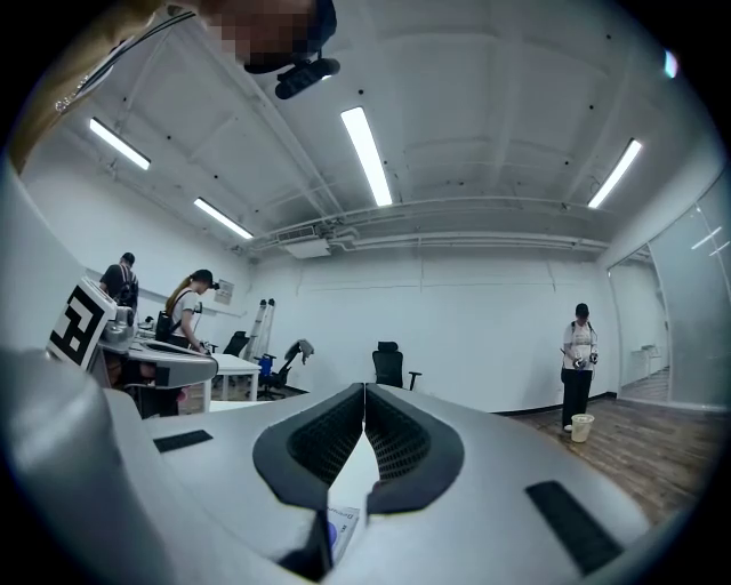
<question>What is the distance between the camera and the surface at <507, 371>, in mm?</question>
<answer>2128 mm</answer>
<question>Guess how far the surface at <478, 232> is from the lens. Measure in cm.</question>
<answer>226.0 cm</answer>
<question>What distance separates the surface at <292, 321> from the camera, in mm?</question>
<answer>3380 mm</answer>
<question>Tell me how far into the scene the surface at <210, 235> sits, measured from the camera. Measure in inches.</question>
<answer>116.8 in</answer>
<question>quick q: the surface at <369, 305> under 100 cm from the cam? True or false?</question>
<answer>false</answer>
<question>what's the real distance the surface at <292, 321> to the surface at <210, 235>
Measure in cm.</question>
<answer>276.4 cm</answer>
